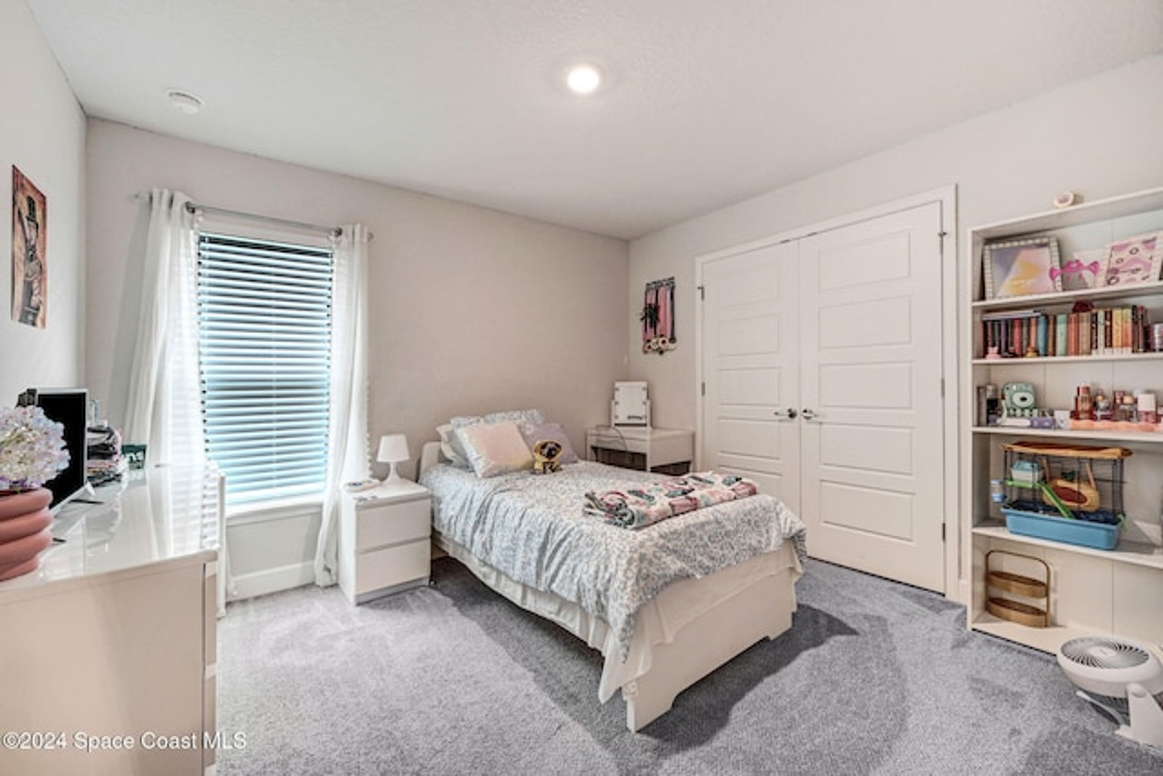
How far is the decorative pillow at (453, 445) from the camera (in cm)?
338.4
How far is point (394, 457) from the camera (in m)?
3.084
